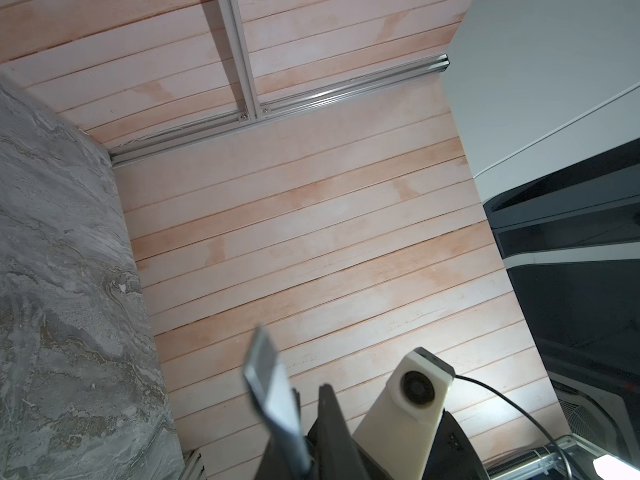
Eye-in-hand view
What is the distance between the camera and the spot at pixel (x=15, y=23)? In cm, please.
37.3 centimeters
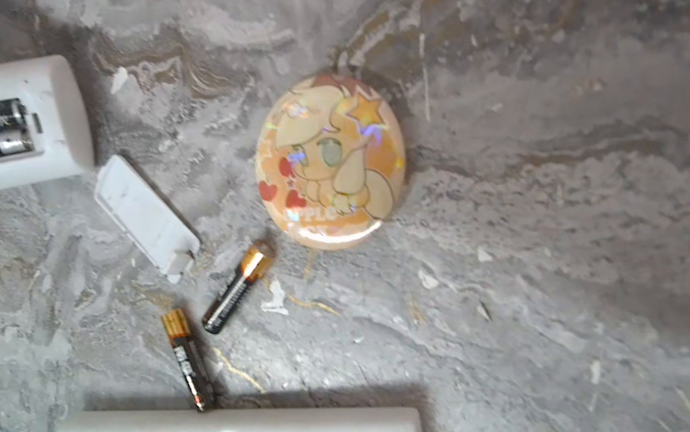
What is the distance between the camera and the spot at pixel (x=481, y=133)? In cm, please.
15.4 centimeters
